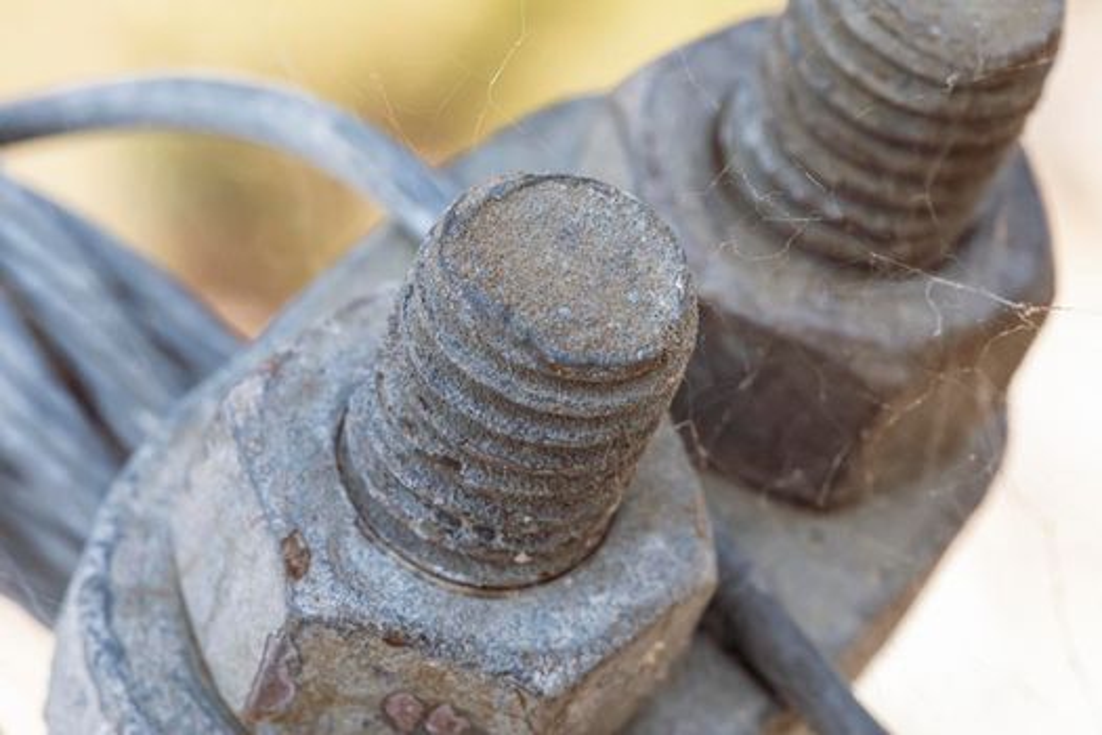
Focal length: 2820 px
**Depth order question: does the bolt head top seen at (569,274) come after the hex nut seen at (821,320) going away from the camera?**
no

**What is the depth value of the bolt thread seen at (519,383)? Roughly is fine. Use a full sentence.**
The distance from the camera to the bolt thread seen at (519,383) is 13 centimeters.

**in the picture how much farther away pixel (945,374) is than pixel (676,345)
Roughly is fine. Use a full sentence.**
The front-to-back separation from pixel (676,345) back to pixel (945,374) is 4 centimeters.

